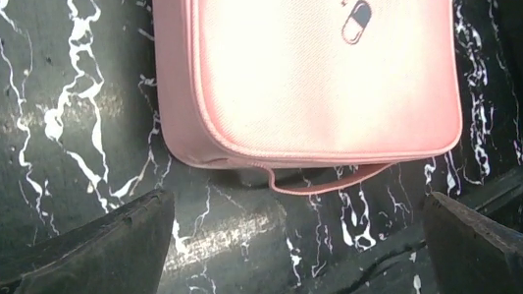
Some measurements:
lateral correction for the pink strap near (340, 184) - Right by 1.5 in
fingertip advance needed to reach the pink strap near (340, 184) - 5.9 in
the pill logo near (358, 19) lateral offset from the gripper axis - Right by 1.7 in
